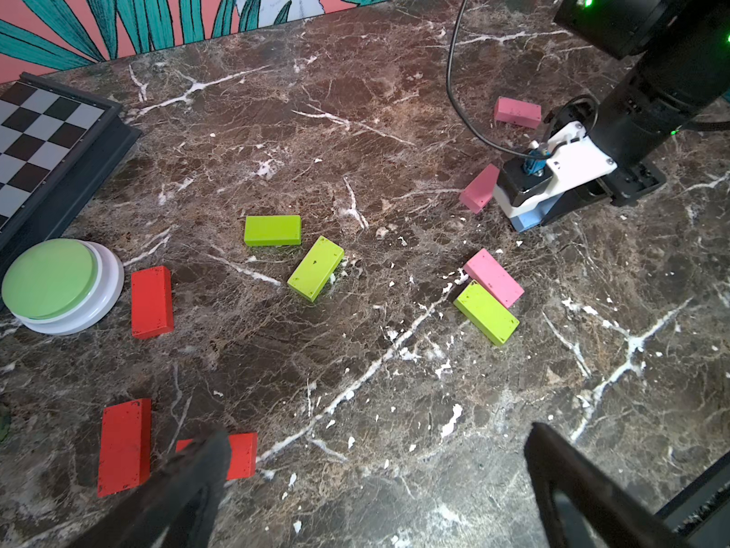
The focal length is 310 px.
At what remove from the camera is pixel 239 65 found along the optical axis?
1.435ft

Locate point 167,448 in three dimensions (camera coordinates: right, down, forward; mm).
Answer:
(-167, 138, 270)

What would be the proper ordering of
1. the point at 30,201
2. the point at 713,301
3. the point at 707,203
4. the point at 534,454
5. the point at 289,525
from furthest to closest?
the point at 707,203 > the point at 713,301 > the point at 30,201 > the point at 289,525 > the point at 534,454

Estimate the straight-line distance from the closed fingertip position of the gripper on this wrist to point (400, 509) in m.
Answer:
0.215

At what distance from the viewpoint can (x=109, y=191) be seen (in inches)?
14.04

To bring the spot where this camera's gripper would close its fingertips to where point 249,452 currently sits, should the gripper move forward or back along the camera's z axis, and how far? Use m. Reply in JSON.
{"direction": "forward", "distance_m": 0.166}

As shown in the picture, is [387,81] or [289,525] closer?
[289,525]

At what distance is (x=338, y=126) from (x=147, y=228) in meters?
0.252

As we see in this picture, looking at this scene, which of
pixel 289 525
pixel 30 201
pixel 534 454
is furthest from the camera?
pixel 30 201

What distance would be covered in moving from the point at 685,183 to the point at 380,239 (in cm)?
43.1

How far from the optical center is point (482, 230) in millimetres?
359

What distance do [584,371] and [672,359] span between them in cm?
10.2

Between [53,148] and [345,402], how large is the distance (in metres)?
0.389

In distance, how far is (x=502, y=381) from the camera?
0.983 feet

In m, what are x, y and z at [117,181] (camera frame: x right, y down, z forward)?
(-0.285, -0.100, 0.362)

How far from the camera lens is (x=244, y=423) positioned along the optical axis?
279mm

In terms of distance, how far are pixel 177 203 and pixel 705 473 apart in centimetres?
58.9

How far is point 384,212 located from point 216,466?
304 mm

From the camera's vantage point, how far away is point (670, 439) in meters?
0.286

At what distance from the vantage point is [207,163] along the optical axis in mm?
375

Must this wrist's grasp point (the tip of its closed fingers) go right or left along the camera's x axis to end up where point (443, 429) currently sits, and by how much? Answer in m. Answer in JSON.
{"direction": "right", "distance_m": 0.069}

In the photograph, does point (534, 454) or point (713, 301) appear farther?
point (713, 301)

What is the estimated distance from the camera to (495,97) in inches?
17.27

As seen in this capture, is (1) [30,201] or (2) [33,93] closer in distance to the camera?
(1) [30,201]

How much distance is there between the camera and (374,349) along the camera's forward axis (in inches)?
12.04

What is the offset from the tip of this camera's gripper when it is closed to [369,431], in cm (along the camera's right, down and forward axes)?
(0.1, 8.5, 18.4)

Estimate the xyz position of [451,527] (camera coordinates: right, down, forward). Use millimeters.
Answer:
(73, 197, 258)
